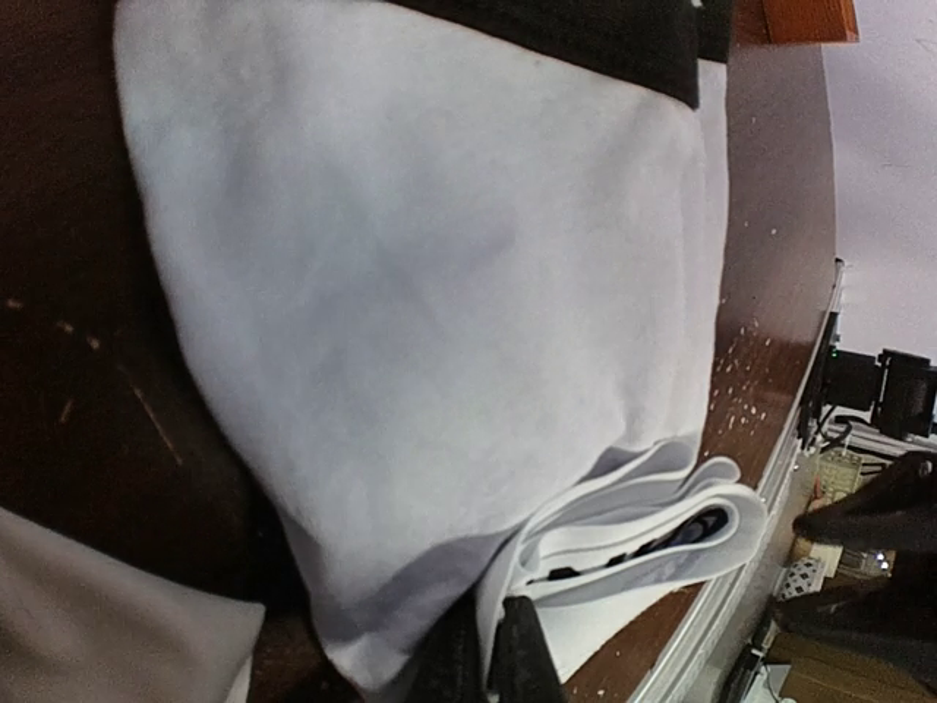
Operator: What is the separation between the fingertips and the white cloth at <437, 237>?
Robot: 75 millimetres
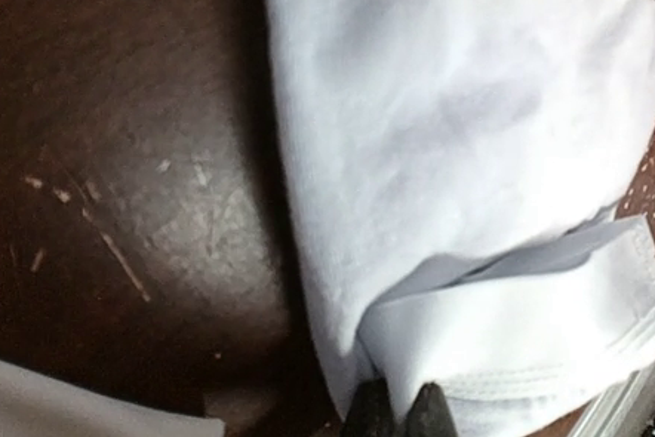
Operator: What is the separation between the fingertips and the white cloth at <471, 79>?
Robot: 66 millimetres
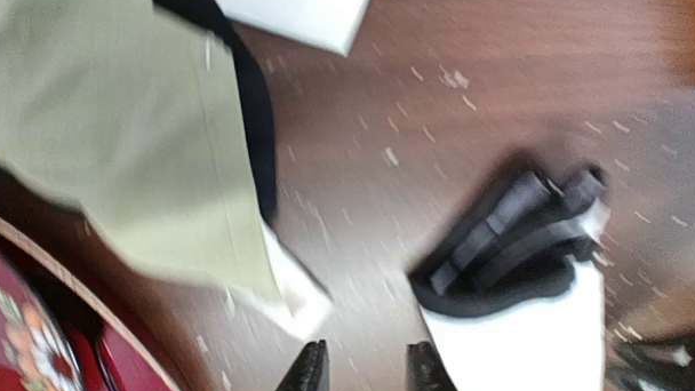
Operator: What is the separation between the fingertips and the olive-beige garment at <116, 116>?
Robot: 115 millimetres
